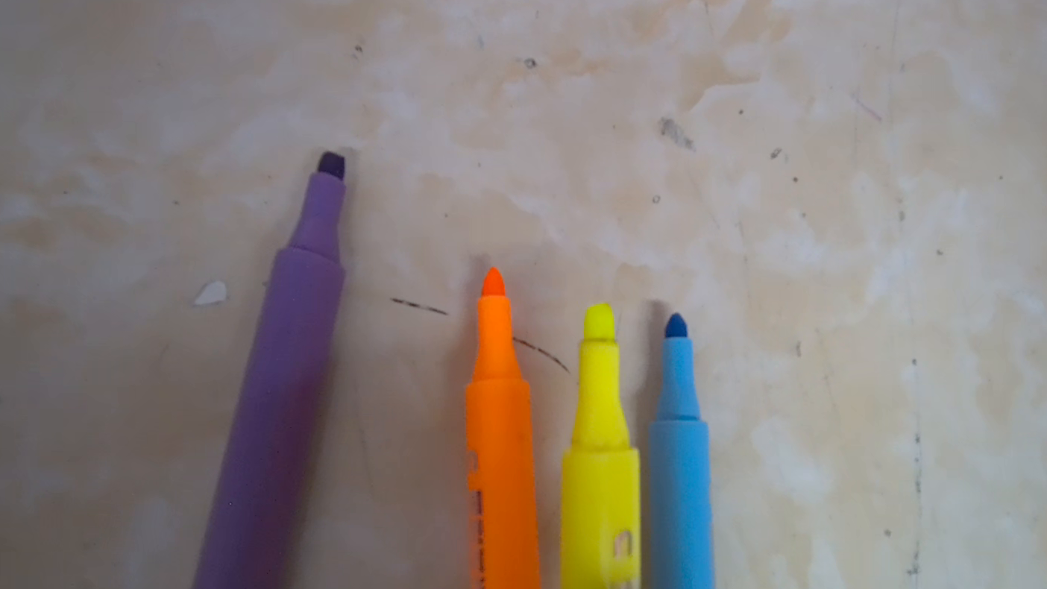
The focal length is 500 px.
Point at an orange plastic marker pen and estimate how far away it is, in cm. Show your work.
Position in the image: (501, 465)
Opposite edges: (472, 494), (535, 492)
Apparent size = sqrt((535 - 472)^2 + (494 - 492)^2) = 63 px
Real size: about 1.4 cm
Distance = focal length * real size / apparent size = 500 * 1.4 / 63 = 11.1 cm
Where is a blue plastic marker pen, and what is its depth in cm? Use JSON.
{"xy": [680, 497], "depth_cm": 11.7}
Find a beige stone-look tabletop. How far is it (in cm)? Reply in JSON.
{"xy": [958, 296], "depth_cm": 15.3}
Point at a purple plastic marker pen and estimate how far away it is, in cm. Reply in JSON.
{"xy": [261, 465], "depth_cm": 10.3}
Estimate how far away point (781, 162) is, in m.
0.15
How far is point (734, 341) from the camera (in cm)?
13.8
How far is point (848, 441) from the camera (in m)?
0.14
